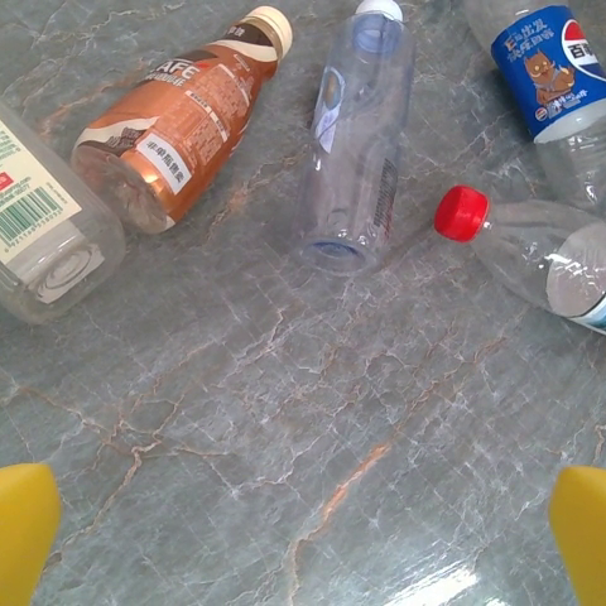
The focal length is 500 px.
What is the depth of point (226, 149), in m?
0.262
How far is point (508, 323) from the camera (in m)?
0.326
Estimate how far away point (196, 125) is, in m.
0.238
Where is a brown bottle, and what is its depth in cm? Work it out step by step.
Location: (149, 157)
Opposite edges: (155, 69), (234, 148)
Size in pixels = √((234 − 155)² + (148 − 69)²) = 112 px
Real size ≈ 5.4 cm
Distance from the camera = focal length × real size / size in pixels = 500 × 5.4 / 112 = 24.1 cm
